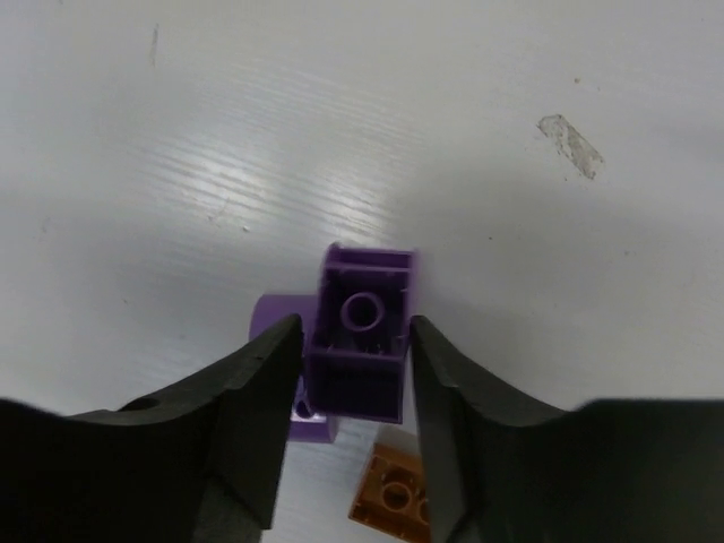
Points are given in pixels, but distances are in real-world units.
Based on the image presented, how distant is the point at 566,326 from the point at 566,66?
0.102 meters

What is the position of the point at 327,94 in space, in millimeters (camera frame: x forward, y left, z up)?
(178, 18, 70)

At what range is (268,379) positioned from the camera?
9.8 cm

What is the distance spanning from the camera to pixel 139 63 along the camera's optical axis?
0.183 meters

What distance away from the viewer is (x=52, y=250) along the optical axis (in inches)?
7.63

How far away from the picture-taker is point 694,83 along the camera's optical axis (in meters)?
0.166

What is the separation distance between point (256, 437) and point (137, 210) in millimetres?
139

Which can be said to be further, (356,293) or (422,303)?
(422,303)

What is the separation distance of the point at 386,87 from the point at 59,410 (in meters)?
0.203

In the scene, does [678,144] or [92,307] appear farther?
[92,307]

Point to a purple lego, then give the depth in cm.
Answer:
(363, 334), 14.4 cm

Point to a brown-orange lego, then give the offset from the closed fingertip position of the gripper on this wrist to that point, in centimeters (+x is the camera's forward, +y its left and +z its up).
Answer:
(389, 497), offset (3.3, -1.3, -7.5)

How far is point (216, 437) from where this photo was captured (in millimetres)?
67

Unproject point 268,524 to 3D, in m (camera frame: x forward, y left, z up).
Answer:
(0.101, 0.024, -0.059)

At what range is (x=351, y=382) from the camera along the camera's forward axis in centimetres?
14.4

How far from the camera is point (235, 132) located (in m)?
0.182

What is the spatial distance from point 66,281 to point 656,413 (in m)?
0.225

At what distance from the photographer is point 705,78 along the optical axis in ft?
0.543

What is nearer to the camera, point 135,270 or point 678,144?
point 678,144
